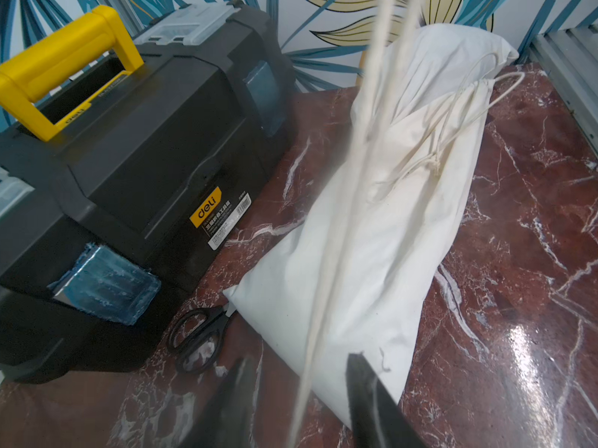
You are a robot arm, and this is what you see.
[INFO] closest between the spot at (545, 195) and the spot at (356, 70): The spot at (545, 195).
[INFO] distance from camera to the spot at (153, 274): 25.3 cm.
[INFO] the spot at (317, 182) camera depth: 37.7 cm.
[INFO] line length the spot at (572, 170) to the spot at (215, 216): 43.3 cm.
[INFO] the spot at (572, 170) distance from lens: 29.7 cm.
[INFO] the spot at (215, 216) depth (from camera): 31.5 cm.
